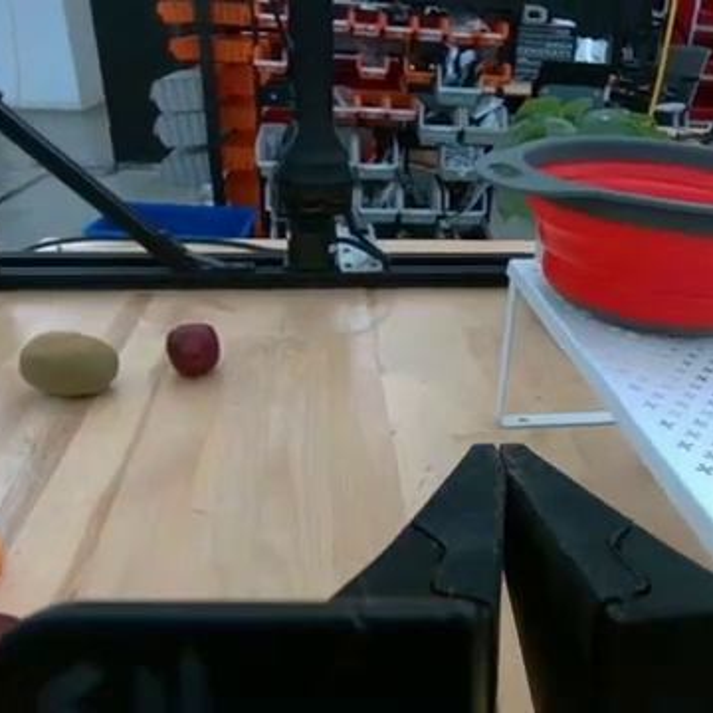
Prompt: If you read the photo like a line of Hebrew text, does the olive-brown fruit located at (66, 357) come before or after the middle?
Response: after

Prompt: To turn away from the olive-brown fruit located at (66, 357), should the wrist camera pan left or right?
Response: right

